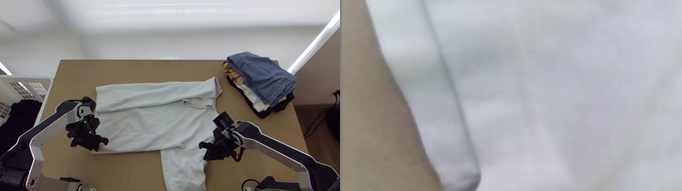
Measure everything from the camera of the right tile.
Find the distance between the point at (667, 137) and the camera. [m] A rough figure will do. about 0.11 m
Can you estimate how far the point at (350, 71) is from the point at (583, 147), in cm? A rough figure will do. about 9 cm
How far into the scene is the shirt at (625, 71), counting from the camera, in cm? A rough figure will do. about 10 cm
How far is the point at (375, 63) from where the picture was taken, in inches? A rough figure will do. about 4 in
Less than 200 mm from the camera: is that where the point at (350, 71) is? yep
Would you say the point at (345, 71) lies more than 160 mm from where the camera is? nope
